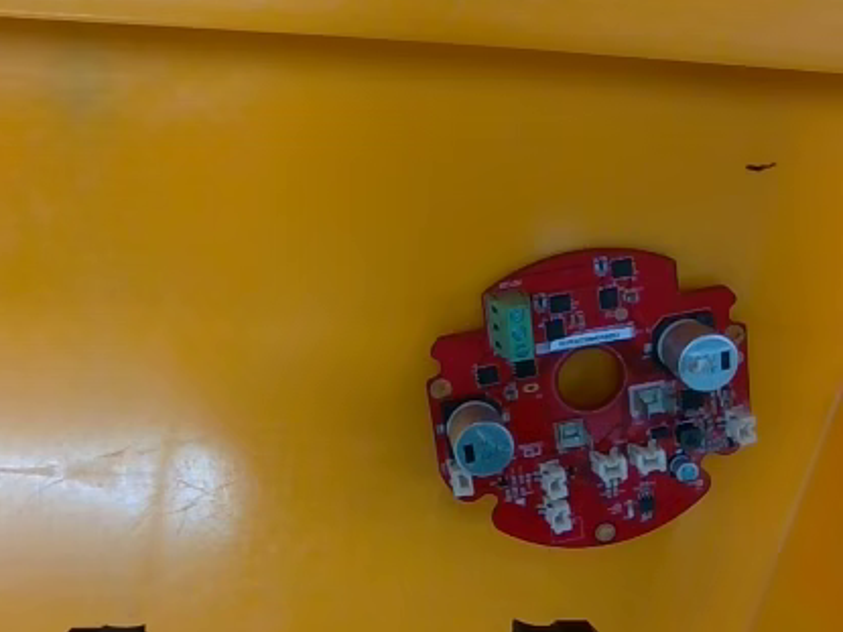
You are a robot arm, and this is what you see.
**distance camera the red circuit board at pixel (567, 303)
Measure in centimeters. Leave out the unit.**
22.1

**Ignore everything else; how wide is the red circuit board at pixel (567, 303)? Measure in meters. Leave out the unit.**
0.090

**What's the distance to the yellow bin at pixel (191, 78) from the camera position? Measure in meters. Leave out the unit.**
0.198

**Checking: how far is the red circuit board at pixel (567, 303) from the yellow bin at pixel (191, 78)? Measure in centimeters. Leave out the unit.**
11.7

